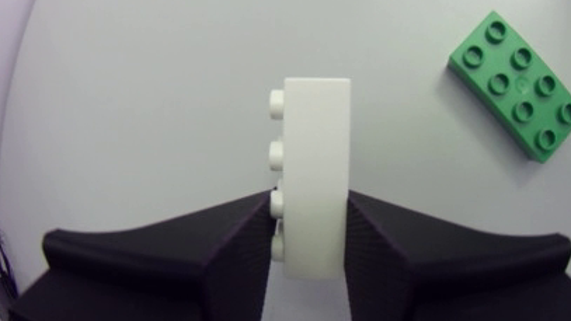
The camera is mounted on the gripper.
is pixel (149, 30) closer than 8 centimeters to the camera
(Y/N)
N.
please estimate depth for pixel (256, 175)
Roughly is fine.
18 centimeters.
Guess how far pixel (484, 73) is from the lens. Roughly is fine.
11 centimeters.
From the camera's point of view, which is nearer: pixel (442, 112) or pixel (493, 93)?
Pixel (493, 93).
How far back from the lens is pixel (484, 39)? Roughly is fine.
11 centimeters.
Range to pixel (387, 167)? Roughly is fine.
15 centimeters.
